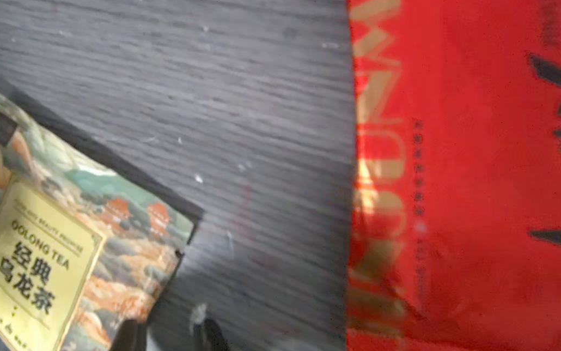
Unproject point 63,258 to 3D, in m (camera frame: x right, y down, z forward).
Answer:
(-0.064, 0.024, 0.099)

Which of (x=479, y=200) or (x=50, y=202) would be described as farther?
(x=50, y=202)

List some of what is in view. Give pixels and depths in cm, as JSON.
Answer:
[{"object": "yellow label", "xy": [40, 250], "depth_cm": 10.0}, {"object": "red tea bag", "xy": [522, 110], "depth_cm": 7.5}]

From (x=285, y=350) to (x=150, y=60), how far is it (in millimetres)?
76

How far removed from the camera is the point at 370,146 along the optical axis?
78 mm

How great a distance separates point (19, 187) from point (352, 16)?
103 millimetres

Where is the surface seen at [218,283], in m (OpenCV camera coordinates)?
(-0.017, 0.026, 0.097)

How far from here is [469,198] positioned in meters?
0.078

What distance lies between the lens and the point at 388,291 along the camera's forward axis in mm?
83

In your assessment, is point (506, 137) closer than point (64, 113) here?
Yes

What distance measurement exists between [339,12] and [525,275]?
0.187 ft

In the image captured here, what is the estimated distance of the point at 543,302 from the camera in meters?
0.079

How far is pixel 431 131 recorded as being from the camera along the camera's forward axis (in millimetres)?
77

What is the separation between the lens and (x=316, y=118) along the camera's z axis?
0.295ft

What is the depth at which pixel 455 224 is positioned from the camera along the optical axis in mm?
79

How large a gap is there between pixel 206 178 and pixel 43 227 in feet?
0.177

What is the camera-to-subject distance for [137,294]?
99mm
